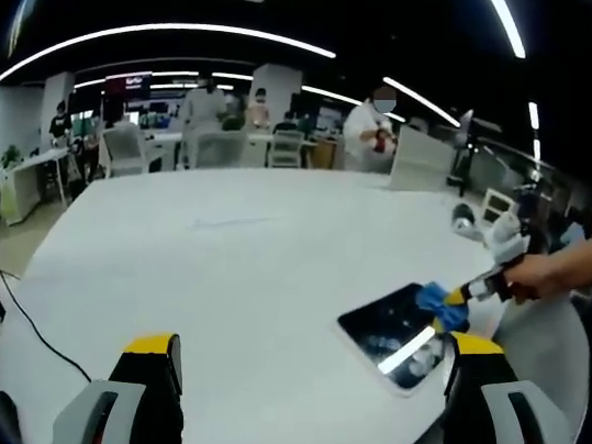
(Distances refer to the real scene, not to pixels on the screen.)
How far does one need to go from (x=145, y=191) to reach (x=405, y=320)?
2.944 feet

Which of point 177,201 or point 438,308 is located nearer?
point 438,308

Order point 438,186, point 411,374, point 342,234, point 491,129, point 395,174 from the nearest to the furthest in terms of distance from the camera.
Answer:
point 411,374 → point 342,234 → point 395,174 → point 438,186 → point 491,129

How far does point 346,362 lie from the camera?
25.9cm

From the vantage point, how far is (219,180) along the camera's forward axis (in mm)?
955

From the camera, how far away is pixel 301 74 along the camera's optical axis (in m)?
5.48

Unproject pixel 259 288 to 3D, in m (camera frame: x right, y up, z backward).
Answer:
(-0.062, -0.112, -0.379)

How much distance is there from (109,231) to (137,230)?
0.292 ft

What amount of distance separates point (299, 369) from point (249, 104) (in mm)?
4454

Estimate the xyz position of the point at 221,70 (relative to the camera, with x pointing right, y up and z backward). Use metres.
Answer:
(-2.062, 4.095, -5.100)

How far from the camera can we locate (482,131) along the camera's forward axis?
441.9cm

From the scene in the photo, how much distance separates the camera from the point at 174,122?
465.2 cm

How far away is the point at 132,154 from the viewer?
1.56 m

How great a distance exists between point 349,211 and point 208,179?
24.04 inches

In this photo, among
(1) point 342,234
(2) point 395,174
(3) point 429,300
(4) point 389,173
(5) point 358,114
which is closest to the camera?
(3) point 429,300

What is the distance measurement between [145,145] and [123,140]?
0.23 meters

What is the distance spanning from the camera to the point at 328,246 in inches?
21.61

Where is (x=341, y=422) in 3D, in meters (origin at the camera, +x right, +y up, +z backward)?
(0.046, -0.216, -0.178)

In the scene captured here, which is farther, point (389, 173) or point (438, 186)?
point (389, 173)

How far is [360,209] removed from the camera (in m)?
0.84

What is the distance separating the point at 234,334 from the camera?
28.2 cm

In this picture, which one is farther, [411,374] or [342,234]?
[342,234]

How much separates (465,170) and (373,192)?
58.26 inches
